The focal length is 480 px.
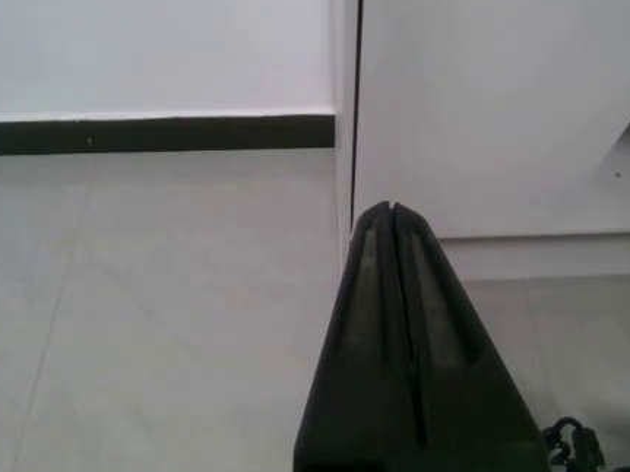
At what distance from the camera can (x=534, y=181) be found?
52.5cm

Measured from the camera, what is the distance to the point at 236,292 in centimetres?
75.4

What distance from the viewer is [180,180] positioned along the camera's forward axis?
0.858 meters

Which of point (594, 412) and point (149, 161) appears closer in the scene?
point (594, 412)

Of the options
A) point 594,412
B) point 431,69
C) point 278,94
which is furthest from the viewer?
point 278,94

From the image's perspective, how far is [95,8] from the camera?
2.181 ft

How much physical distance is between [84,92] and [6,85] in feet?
0.360

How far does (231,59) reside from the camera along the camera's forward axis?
73.3 cm

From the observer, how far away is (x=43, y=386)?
2.264ft

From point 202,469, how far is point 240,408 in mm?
88

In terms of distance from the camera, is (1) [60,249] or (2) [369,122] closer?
(2) [369,122]

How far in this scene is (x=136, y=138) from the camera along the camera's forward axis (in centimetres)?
85.2

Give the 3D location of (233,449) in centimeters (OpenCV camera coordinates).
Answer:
(-10.9, 28.5, 64.3)

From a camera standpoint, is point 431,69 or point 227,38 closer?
point 431,69

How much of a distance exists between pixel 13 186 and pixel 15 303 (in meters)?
0.222

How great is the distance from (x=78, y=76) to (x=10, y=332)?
396 mm

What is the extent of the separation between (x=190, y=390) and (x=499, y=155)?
51.4 cm

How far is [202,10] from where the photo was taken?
2.194 feet

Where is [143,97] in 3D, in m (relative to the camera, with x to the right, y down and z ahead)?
(-0.275, -0.224, 0.792)

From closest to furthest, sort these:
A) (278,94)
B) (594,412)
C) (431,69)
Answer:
(431,69), (594,412), (278,94)

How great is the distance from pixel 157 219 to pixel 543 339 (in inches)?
25.61

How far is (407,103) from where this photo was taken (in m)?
0.422

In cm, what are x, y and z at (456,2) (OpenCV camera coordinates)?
(10.3, -17.1, 34.1)
